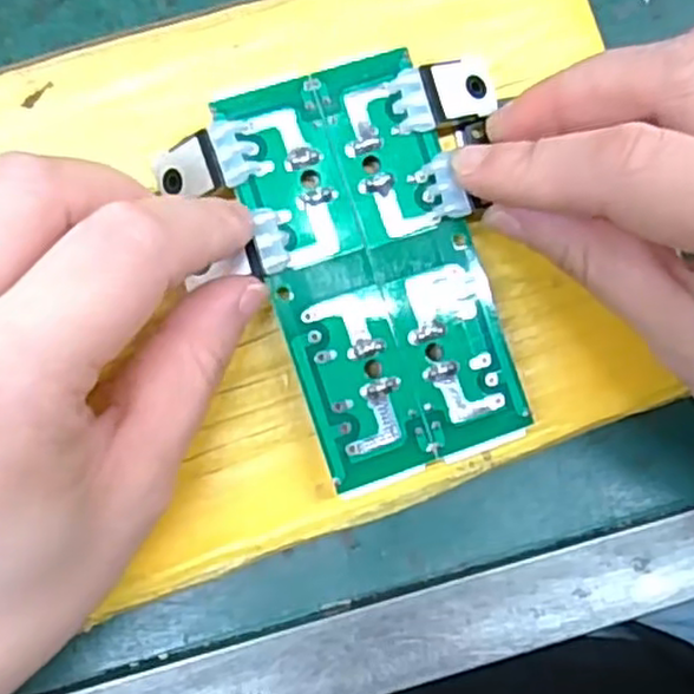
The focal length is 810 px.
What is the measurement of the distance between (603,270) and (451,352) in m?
0.042

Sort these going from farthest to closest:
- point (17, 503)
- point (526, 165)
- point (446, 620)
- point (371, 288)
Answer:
point (446, 620) > point (371, 288) > point (526, 165) > point (17, 503)

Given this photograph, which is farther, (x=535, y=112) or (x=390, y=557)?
(x=390, y=557)

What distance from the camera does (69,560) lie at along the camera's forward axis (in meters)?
0.153

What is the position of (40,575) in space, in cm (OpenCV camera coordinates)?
(-5.5, 4.1, 14.8)

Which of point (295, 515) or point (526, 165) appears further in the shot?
point (295, 515)

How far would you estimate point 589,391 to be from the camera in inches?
8.71

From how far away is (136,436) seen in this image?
167 mm

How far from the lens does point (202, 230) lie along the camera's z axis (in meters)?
0.167

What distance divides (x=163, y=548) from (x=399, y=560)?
65mm

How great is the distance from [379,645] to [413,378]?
77mm

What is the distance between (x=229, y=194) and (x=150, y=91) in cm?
3.7

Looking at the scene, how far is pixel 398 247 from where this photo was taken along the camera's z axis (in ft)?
0.678

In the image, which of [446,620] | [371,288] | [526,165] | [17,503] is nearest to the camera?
[17,503]

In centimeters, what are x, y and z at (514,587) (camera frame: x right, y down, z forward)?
(4.7, 6.7, 22.9)

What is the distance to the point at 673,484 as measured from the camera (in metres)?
0.237

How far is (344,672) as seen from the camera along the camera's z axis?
22.4 cm

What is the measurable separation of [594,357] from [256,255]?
3.76 inches

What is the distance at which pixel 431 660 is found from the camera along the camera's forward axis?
0.739 feet

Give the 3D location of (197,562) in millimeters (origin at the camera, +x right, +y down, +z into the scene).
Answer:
(-39, 56, 212)

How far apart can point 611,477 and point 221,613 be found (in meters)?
0.117

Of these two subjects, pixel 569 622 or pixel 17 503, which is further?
pixel 569 622

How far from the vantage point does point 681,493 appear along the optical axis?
23.7 cm
